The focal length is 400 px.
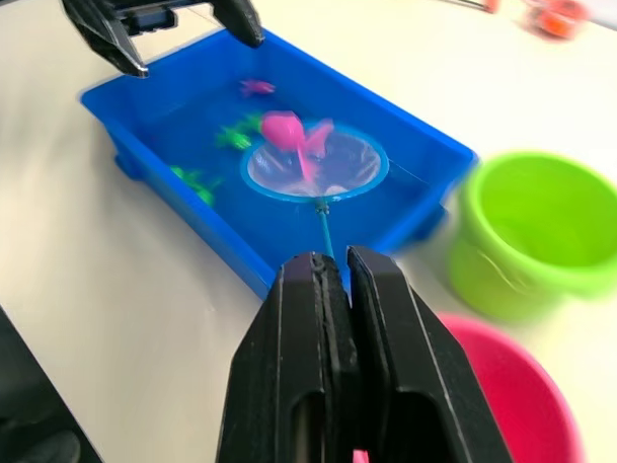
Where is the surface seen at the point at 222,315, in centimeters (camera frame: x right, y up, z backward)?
(-6.7, -6.6, -31.1)

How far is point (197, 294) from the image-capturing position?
1.055ft

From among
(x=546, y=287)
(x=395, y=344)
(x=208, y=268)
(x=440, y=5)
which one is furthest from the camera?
(x=440, y=5)

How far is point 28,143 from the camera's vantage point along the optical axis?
1.384 ft

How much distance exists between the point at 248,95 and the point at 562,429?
39.2cm

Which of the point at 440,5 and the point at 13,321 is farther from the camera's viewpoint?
the point at 440,5

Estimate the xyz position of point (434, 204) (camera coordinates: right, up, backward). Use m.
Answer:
(0.090, 0.020, -0.282)

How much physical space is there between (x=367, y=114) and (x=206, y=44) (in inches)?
6.68

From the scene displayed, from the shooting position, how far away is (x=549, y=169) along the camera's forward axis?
0.287 metres

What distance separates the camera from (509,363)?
224 millimetres

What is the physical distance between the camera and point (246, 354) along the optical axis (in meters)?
0.064

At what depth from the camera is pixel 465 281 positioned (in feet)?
0.952

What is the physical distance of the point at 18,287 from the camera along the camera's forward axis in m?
0.331

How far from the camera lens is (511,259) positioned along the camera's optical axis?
237mm

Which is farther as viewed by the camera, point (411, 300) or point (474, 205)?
point (474, 205)

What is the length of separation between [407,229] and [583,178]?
5.39 inches
